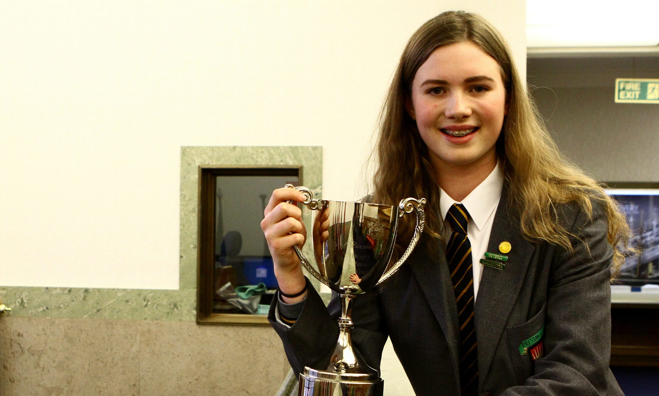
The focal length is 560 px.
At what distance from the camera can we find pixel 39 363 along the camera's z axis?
3.71m

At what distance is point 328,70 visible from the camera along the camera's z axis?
351 cm

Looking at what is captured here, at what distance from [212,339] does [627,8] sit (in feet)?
12.0

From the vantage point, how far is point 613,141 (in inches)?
188

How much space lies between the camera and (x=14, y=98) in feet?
12.3

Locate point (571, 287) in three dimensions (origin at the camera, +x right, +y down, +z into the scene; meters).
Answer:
(0.44, 0.16, 1.02)

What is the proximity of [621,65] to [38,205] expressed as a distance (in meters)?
4.73

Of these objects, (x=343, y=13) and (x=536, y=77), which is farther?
(x=536, y=77)

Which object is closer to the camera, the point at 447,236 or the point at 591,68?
the point at 447,236

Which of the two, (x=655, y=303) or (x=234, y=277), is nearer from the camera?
(x=234, y=277)

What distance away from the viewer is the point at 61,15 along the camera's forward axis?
3.70 meters

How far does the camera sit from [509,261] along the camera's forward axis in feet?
3.52

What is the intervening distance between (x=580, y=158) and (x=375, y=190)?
405cm

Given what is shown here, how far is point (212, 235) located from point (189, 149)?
1.92 ft

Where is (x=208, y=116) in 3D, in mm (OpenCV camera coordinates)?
(-779, -521, 3604)

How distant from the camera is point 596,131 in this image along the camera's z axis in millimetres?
4789

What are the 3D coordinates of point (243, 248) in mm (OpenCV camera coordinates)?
(-577, 339, 3783)

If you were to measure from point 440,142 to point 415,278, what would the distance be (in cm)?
28

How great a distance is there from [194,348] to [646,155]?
3939 millimetres

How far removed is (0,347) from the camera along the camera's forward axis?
147 inches

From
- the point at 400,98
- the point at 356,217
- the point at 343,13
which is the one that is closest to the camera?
the point at 356,217

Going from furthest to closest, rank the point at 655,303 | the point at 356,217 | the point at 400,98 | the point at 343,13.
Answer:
the point at 655,303, the point at 343,13, the point at 400,98, the point at 356,217

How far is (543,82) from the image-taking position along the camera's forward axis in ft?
16.1
